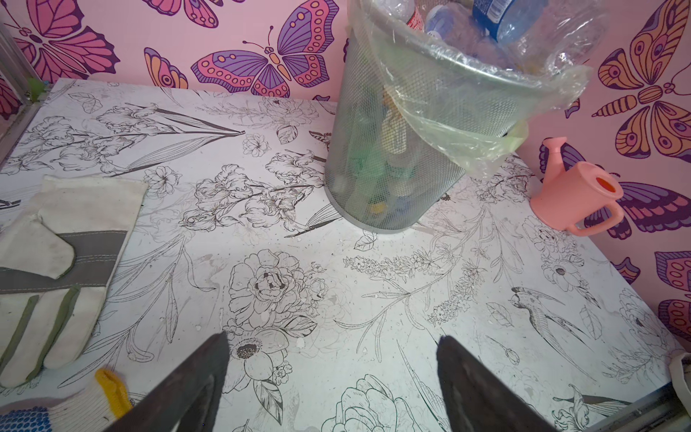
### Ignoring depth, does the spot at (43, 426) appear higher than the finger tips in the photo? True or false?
False

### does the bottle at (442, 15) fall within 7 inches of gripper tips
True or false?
False

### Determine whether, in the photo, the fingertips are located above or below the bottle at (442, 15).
Below

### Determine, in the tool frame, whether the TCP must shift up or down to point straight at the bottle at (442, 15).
Up

